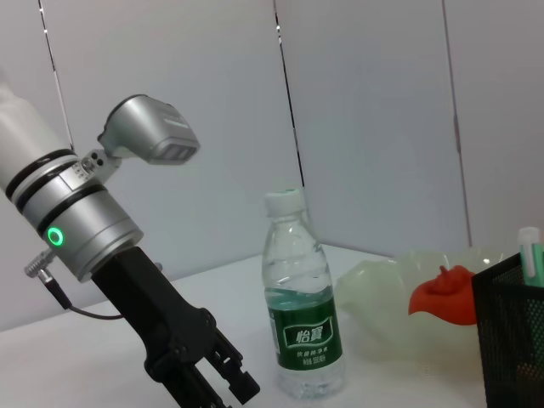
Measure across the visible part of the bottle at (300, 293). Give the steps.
Real size ≈ 5.7 cm
Edges: (266, 299), (332, 289)
Size in the image = sqrt((332 - 266)^2 + (299 - 289)^2) = 67 px
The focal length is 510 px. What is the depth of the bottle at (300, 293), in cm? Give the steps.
Distance = focal length * real size / size in the image = 510 * 5.7 / 67 = 43.4 cm
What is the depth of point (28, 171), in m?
0.38
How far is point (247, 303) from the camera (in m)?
0.73
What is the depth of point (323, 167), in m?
0.95
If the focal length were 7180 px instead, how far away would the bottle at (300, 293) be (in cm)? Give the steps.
Distance = focal length * real size / size in the image = 7180 * 5.7 / 67 = 610.8 cm
